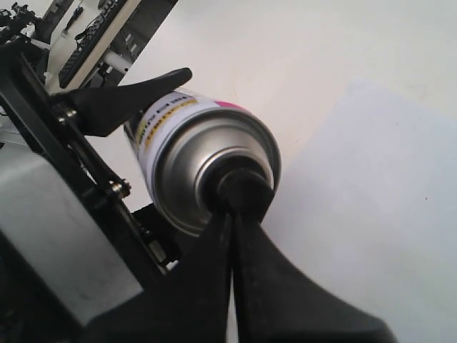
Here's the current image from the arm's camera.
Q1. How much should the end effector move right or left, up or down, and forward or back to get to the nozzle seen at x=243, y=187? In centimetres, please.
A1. About 0.4cm to the right, 1.8cm up and 1.6cm forward.

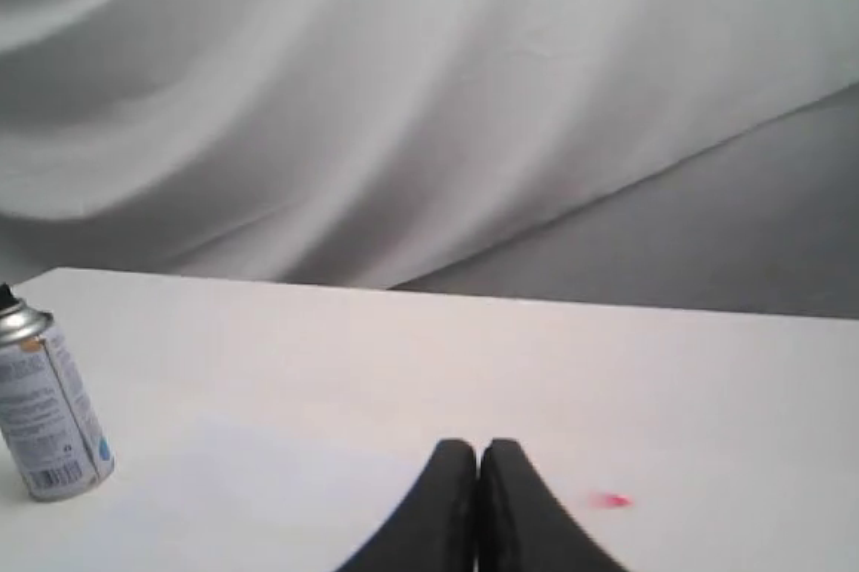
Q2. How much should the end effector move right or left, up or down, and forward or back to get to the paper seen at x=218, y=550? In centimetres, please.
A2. About 16.2cm to the left, 23.4cm down and 30.4cm forward.

